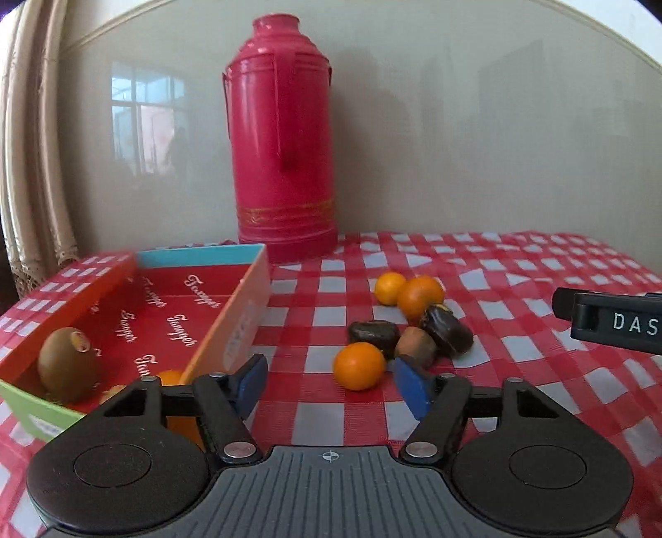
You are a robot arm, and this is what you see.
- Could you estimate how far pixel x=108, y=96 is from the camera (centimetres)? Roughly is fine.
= 43
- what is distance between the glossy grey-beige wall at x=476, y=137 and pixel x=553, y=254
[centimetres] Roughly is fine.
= 25
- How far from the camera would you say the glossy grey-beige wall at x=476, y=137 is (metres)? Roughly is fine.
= 0.46
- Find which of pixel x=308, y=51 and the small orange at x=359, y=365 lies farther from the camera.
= pixel x=308, y=51
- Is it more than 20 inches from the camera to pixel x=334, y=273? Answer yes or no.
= No.
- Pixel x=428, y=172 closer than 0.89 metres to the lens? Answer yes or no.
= Yes.
